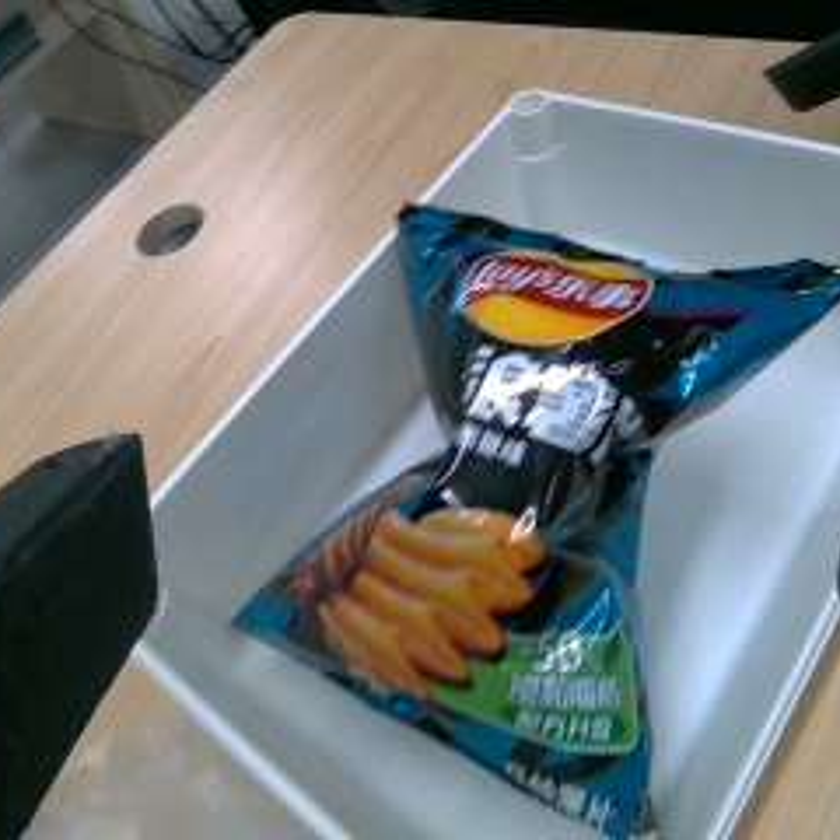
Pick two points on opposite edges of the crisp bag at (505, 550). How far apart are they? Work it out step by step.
Real span ≈ 16.5 cm
Edges: (438, 738), (611, 258)
Span in the image = √((611 - 438)² + (738 - 258)²) = 510 px
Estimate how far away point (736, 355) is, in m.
0.234
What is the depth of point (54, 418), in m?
0.435
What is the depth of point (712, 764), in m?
0.242
